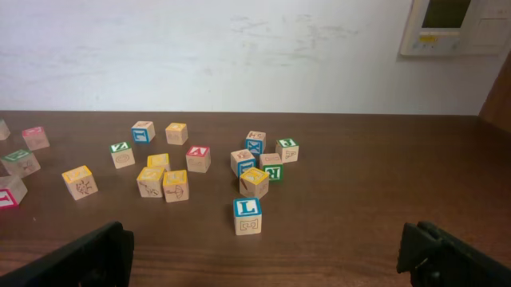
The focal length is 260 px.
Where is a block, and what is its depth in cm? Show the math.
Pixel: (78, 178)
Edge pixels: (74, 169), (85, 195)
Size in the image = sqrt((85 - 74)^2 + (195 - 169)^2) = 28 px
Real size: about 4.0 cm
Depth = focal length * real size / size in the image = 260 * 4.0 / 28 = 37.1 cm
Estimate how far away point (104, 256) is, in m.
0.073
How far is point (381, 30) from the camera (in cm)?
54.5
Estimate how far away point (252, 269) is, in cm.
26.9
